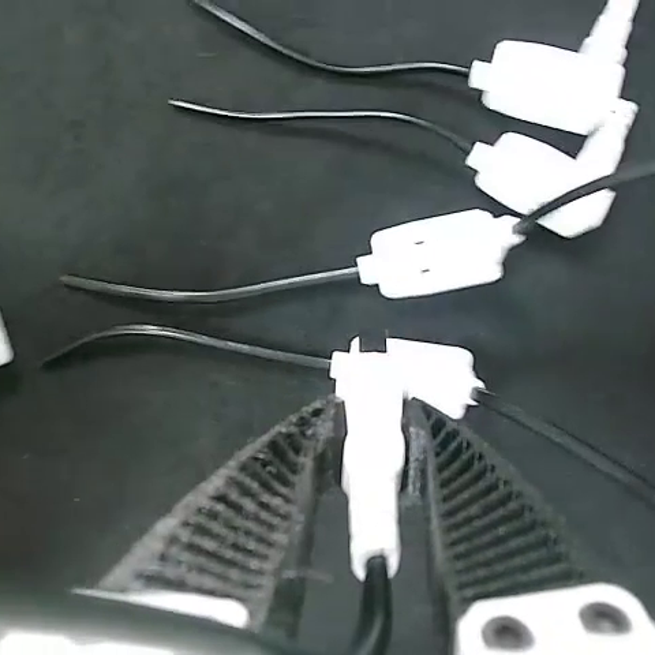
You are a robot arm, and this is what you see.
(1) Measured side to side, is the white plug @ <450, 251> larger than 77 millimetres? Reply YES or NO.
Solution: NO.
(2) Quick one: depth of the white plug @ <450, 251> in millimeters? A rough figure will do.
Solution: 246 millimetres.
(3) What's the span of the white plug @ <450, 251> along its longest direction in millimeters? A rough figure will do.
Solution: 68 millimetres.
